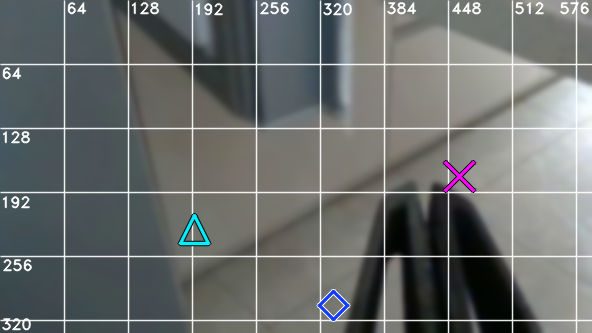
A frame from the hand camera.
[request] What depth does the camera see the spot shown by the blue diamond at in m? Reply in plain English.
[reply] The distance between the lens and the spot shown by the blue diamond is 1.23 m.
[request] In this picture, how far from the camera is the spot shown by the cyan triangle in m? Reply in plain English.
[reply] By my estimate, the spot shown by the cyan triangle is 1.18 m from the camera.
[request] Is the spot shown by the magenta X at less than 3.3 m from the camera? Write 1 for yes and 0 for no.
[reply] 1
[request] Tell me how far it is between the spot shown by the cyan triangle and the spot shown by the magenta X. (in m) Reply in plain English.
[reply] In the real scene, the spot shown by the cyan triangle and the spot shown by the magenta X are separated by 0.73 m, point to point.
